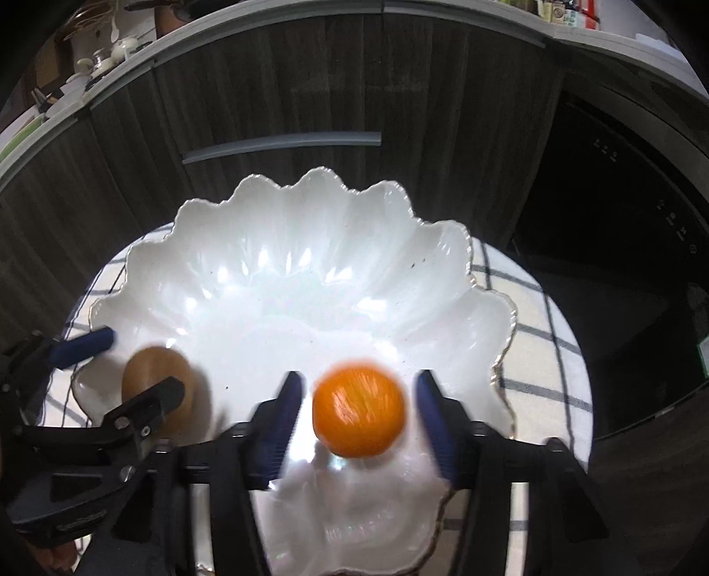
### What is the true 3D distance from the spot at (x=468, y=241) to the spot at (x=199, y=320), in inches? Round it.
Roughly 8 inches.

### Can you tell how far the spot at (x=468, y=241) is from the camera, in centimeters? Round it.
The camera is 15 centimeters from the spot at (x=468, y=241).

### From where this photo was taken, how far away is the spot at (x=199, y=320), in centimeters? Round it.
Roughly 20 centimeters from the viewpoint.

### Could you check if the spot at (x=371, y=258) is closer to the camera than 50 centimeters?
yep

